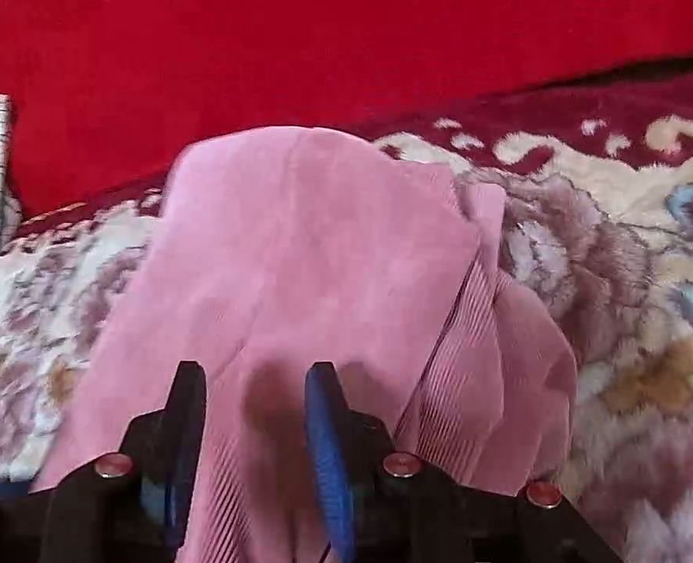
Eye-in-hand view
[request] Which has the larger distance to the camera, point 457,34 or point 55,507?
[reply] point 457,34
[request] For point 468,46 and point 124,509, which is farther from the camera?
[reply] point 468,46
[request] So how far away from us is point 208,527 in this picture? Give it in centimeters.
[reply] roughly 13.9cm
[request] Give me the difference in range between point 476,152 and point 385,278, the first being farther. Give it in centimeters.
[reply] roughly 15.0cm
